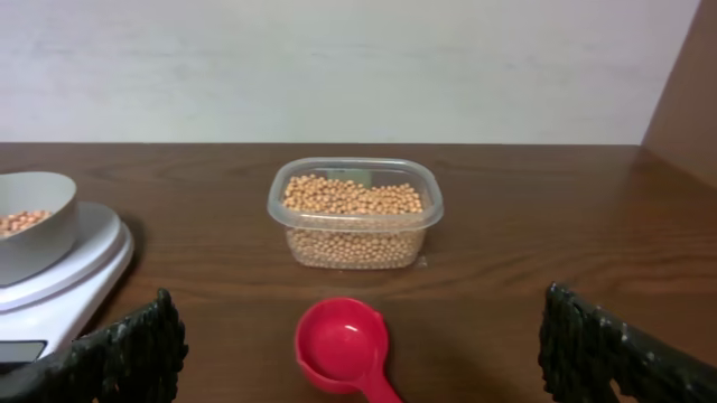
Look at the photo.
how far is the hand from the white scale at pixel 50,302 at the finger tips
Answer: Roughly 30.3 cm.
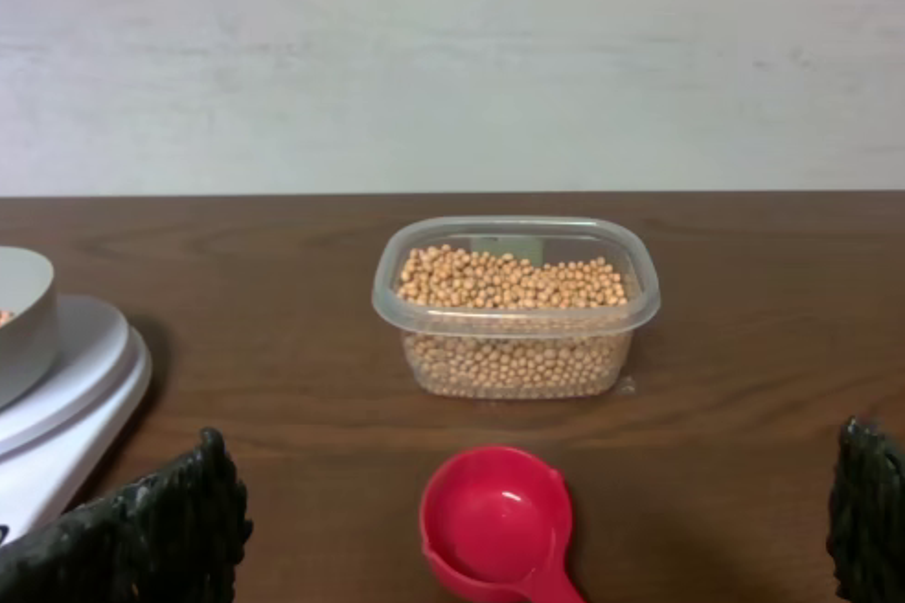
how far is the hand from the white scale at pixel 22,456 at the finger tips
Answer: Roughly 30.5 cm.
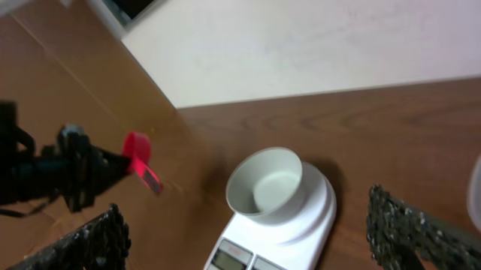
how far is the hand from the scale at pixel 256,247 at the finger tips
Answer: Roughly 27.9 cm.
